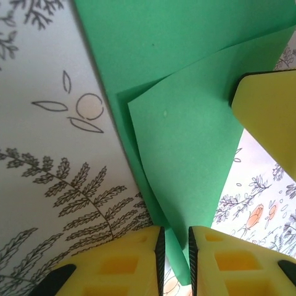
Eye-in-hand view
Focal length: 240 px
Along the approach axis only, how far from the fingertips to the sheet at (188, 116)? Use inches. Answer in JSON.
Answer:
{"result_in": 0.5}
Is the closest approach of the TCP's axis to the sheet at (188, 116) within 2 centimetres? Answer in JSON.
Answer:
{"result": false}
